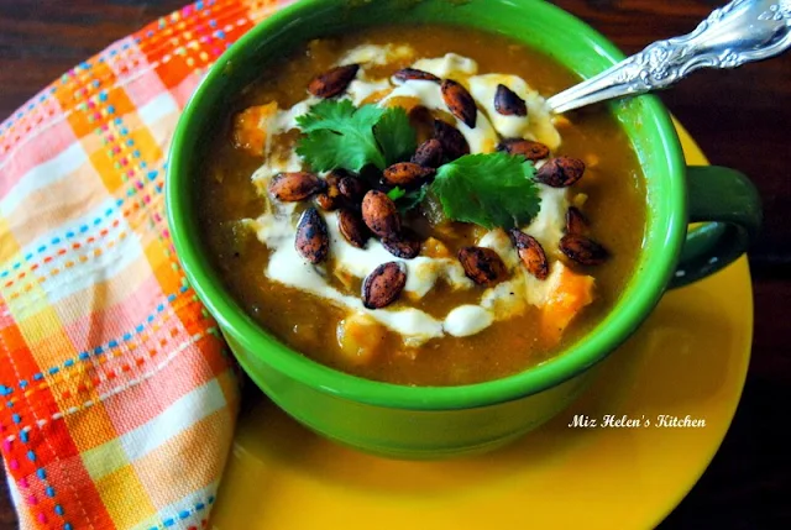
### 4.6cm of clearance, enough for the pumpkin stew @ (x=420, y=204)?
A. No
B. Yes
A

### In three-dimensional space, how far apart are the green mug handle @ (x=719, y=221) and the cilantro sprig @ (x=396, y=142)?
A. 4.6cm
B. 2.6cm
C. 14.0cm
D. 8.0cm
D

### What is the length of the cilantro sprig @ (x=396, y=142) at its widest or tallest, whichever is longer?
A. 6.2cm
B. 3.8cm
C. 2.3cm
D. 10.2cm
A

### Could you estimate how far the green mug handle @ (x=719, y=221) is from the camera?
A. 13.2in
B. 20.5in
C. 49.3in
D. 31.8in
A

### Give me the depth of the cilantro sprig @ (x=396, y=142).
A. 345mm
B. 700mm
A

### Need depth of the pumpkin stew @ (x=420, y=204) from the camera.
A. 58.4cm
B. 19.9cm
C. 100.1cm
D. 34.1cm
D

